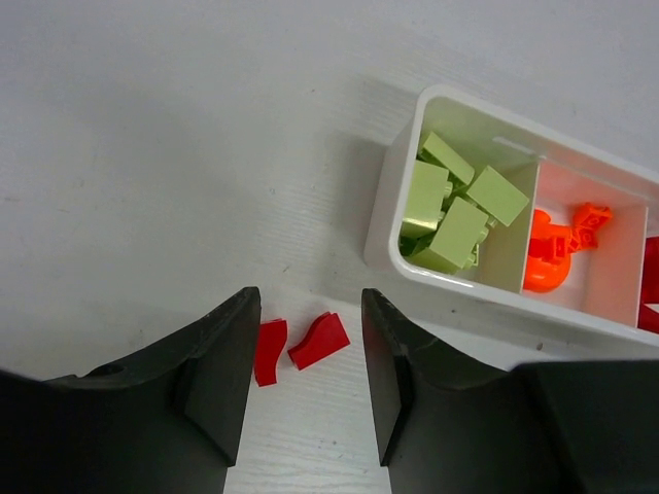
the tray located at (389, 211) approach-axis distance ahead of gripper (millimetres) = 55
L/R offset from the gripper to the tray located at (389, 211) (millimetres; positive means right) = 34
